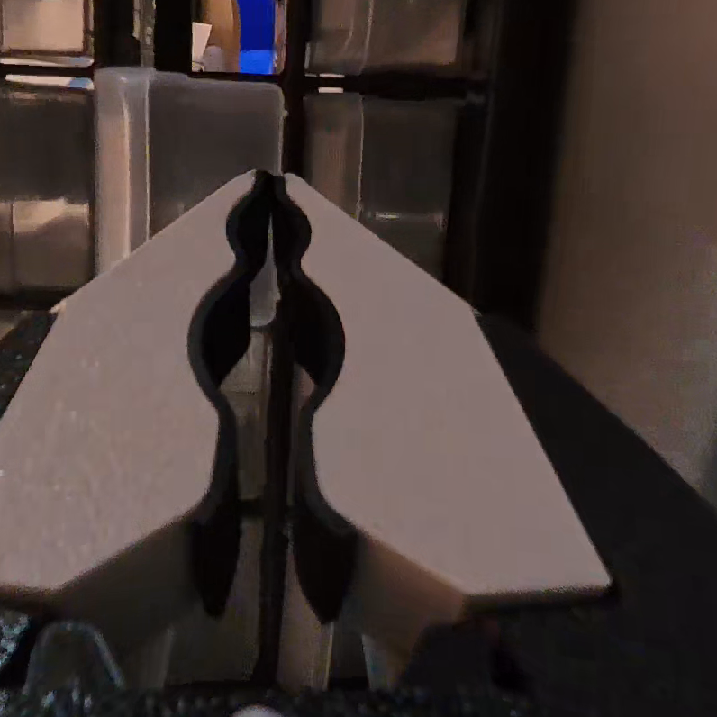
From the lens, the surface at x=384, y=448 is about 8cm away.
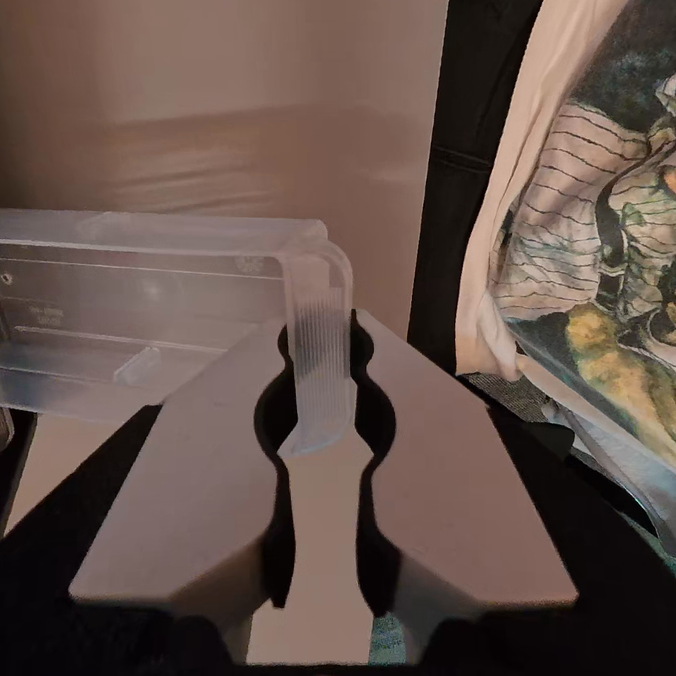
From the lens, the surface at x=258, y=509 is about 7cm away.
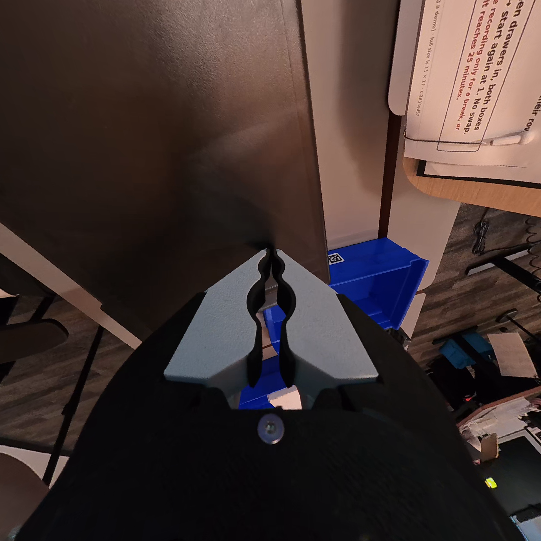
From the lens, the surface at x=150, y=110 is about 9cm away.
